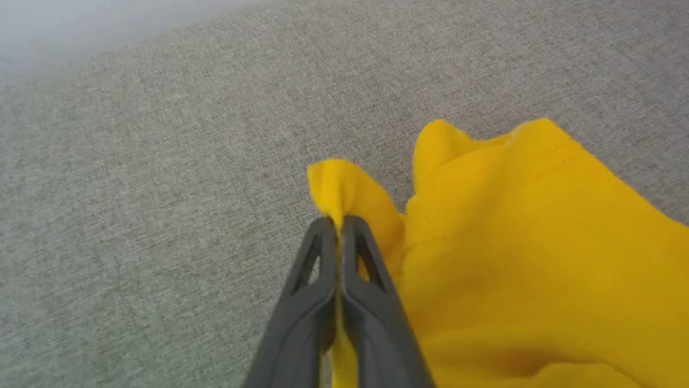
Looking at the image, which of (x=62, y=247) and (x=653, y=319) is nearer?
(x=653, y=319)

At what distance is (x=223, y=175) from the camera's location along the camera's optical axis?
15.9cm

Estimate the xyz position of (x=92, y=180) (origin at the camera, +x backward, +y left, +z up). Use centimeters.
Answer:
(-16.1, 9.7, 0.5)

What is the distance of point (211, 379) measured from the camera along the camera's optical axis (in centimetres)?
12.5

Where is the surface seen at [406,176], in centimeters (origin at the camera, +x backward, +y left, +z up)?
(-15.6, -2.3, 0.7)

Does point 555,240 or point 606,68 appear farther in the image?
point 606,68

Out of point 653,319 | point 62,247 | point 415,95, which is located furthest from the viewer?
point 415,95

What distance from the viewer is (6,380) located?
0.416 ft

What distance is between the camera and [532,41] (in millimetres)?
189

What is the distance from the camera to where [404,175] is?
157 millimetres

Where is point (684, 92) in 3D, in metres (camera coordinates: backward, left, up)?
(-0.171, -0.147, 0.044)

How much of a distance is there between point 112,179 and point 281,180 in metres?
0.066

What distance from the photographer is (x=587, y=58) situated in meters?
0.183

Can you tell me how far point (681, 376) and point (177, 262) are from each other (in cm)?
15.9

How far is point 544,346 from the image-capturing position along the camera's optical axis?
121 millimetres

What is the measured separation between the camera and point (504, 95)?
0.568 feet

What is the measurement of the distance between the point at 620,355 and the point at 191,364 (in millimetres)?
125

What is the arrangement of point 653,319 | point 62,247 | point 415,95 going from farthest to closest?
point 415,95 → point 62,247 → point 653,319

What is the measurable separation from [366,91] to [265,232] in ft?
0.244

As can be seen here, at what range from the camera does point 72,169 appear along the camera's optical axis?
164 mm

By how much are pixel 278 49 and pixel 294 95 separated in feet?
0.103

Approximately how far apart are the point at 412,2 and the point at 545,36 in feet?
0.219

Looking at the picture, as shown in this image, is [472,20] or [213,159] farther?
[472,20]
